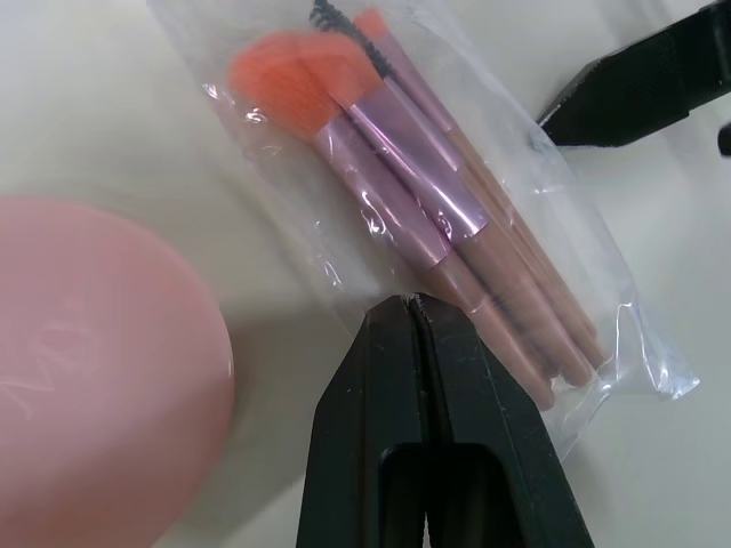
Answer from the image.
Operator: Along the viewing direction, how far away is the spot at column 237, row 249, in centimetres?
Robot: Its depth is about 9.0 cm.
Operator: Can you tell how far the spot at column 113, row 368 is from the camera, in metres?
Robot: It's 0.067 m away.
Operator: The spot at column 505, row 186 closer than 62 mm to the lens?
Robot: No.
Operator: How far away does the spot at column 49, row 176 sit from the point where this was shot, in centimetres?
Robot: The depth is 8.0 cm.
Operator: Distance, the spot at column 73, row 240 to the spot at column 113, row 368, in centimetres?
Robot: That's roughly 2.1 cm.
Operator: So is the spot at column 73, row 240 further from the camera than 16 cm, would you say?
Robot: No.
